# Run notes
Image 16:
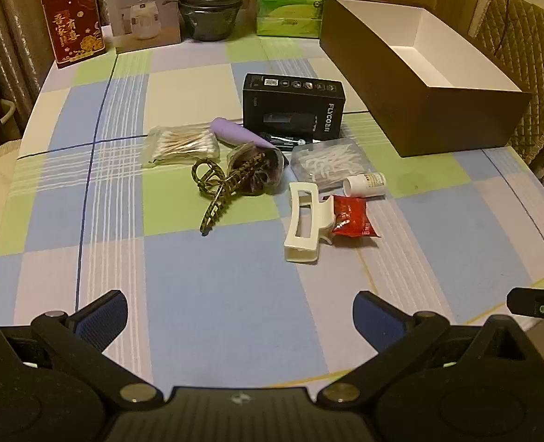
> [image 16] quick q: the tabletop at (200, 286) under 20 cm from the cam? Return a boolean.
False
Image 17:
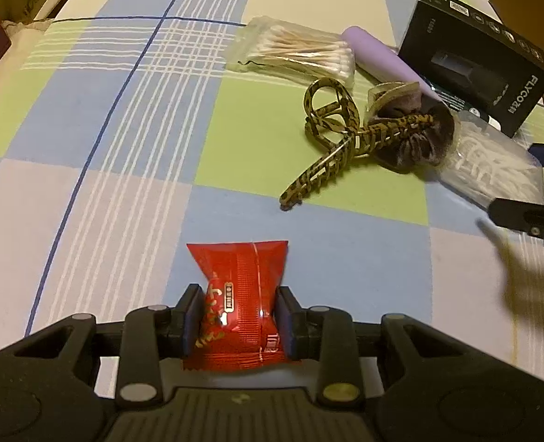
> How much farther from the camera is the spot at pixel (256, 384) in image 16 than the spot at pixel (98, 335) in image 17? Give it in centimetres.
18.5
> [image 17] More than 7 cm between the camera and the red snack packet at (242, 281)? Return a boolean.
True
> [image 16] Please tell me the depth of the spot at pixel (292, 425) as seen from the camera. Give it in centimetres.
5.3
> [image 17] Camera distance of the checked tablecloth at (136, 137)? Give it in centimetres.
20.9
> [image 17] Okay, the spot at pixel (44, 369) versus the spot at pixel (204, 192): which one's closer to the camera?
spot at pixel (44, 369)
